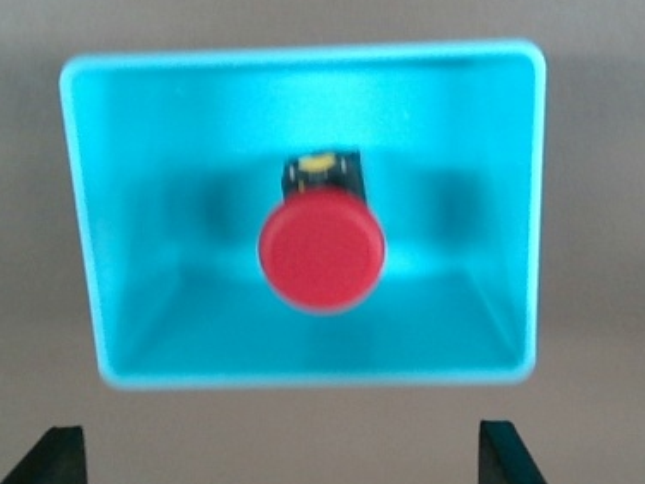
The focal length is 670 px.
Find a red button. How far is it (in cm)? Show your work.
Position in the image: (319, 248)
Endpoints: (259, 250), (383, 250)
Apparent size = 383 - 259 = 124 px
True size ≈ 3.7 cm
Depth = focal length · true size / apparent size = 670 · 3.7 / 124 = 20.0 cm
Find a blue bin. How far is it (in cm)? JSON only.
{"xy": [182, 138], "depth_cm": 27.2}
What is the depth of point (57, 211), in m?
0.28
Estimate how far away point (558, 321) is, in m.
0.29
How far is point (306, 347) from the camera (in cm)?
24.0
